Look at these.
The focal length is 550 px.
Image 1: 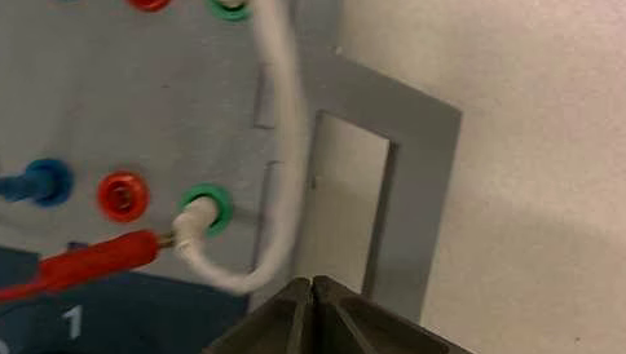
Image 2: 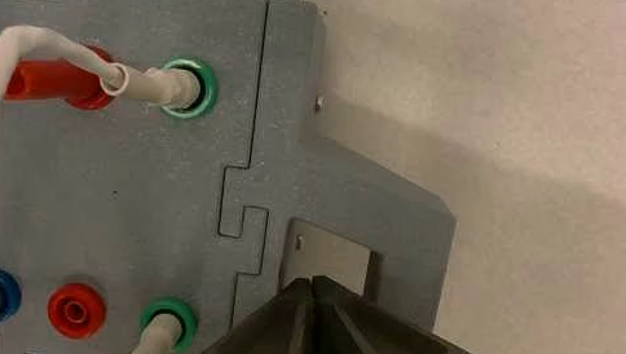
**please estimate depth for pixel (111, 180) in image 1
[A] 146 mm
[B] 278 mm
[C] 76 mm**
[A] 146 mm

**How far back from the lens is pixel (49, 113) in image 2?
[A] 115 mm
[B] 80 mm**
[A] 115 mm

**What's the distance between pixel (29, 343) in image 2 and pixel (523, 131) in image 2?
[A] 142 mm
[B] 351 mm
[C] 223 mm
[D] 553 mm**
[A] 142 mm

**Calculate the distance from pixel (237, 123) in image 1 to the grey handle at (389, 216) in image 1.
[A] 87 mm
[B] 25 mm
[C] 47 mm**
[C] 47 mm

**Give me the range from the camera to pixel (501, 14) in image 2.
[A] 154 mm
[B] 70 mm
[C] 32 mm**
[A] 154 mm

